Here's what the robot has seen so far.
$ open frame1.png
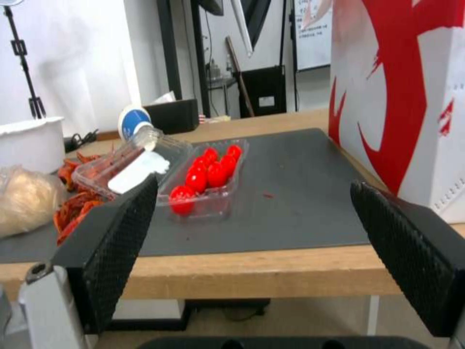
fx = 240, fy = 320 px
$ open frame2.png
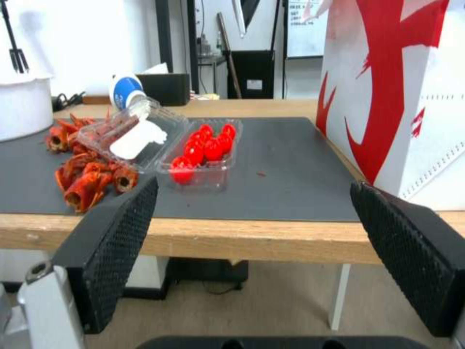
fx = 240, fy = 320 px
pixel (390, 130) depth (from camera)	26.3 cm
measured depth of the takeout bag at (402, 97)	24.5 cm
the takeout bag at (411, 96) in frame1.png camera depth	22.3 cm
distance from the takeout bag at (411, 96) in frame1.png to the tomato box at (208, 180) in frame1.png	24.9 cm
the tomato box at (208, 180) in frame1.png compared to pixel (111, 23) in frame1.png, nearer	the tomato box at (208, 180) in frame1.png
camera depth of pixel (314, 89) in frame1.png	265.1 cm
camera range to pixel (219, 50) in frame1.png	266.6 cm
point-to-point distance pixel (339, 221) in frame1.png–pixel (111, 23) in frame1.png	86.9 cm
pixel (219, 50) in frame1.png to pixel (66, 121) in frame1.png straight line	203.3 cm
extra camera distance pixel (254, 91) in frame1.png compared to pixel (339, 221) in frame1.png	246.4 cm
